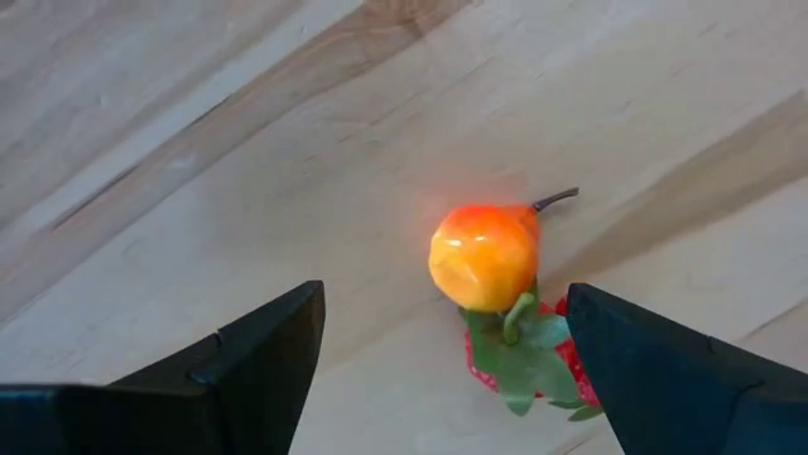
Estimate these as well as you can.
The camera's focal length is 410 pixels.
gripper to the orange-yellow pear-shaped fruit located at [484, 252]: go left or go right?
That's right.
